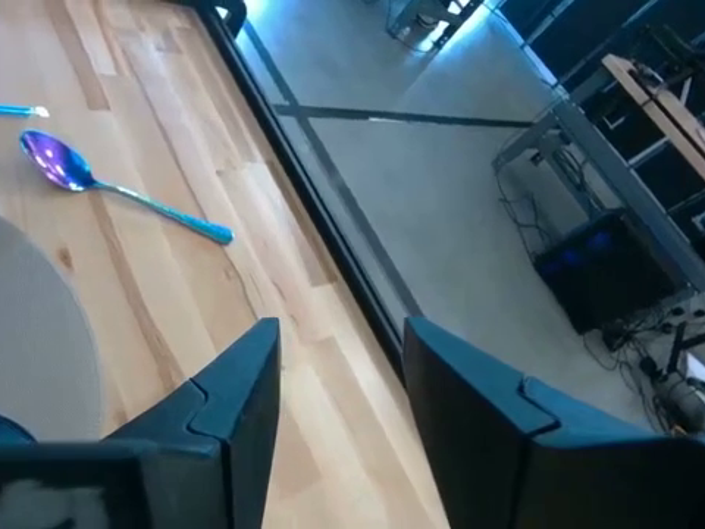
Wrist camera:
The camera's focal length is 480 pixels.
[request] Give me the side offset to the blue handle at <216, 232>, measured from the fingertips.
[reply] 10.2 centimeters left
[request] Does the spoon at <63, 166> appear on the left or right relative to the tool tip?
[reply] left
[request] Teleop check — nudging the hand 21 centimeters forward, would it still be short of the spoon at <63, 166>?
[reply] yes
